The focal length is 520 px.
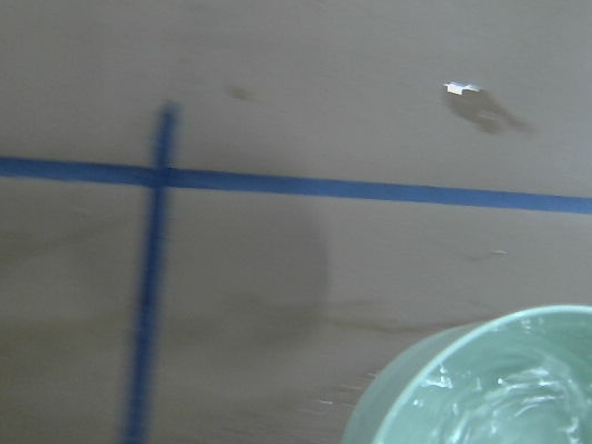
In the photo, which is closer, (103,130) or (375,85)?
(103,130)

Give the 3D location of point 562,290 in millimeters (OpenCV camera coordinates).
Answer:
(155, 40, 302)

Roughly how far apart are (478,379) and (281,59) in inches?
7.25

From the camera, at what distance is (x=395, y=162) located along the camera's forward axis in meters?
0.286

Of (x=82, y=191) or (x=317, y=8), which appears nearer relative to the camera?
(x=82, y=191)

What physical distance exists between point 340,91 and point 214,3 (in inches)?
3.14

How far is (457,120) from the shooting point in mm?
294

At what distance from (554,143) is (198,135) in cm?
20.5

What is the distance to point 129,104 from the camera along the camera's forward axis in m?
0.263

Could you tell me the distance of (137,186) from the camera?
262 mm

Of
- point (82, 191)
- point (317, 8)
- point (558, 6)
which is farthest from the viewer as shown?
point (558, 6)

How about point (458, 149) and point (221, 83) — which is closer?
point (221, 83)

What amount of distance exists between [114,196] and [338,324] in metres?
0.133

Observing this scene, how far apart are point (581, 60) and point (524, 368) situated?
0.689ft

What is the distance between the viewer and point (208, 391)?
10.39 inches

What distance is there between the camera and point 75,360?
0.254 metres

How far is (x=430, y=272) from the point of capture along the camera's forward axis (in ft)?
0.944

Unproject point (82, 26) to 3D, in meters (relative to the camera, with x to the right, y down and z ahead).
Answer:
(-0.106, -0.097, 0.260)

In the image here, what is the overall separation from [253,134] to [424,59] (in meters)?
0.106

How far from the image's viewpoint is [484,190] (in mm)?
295

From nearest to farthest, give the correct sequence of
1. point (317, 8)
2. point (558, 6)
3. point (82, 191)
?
point (82, 191)
point (317, 8)
point (558, 6)

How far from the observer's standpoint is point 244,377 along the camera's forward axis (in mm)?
267

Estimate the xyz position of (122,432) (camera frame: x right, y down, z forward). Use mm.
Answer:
(-85, 103, 256)
